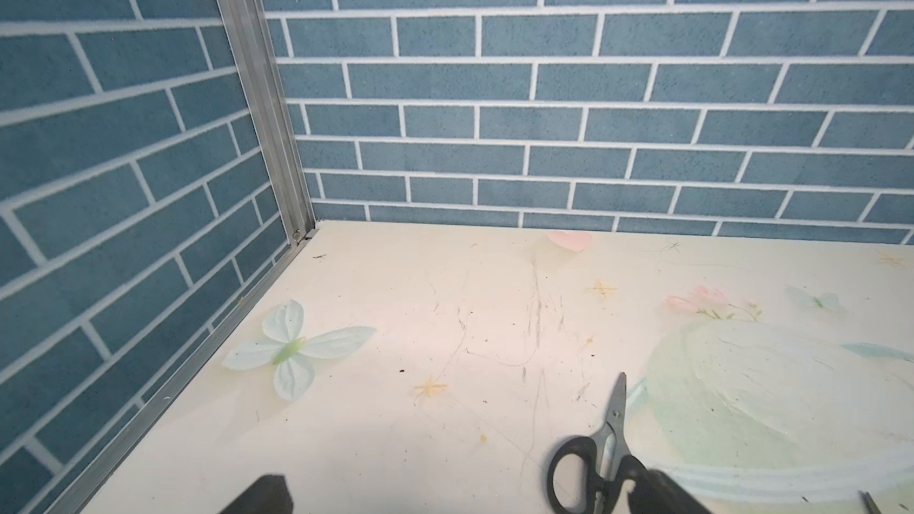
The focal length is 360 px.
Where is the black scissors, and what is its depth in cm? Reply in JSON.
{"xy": [584, 447], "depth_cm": 22.5}
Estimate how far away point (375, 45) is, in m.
0.40
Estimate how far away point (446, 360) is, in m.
0.28
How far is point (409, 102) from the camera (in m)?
0.42
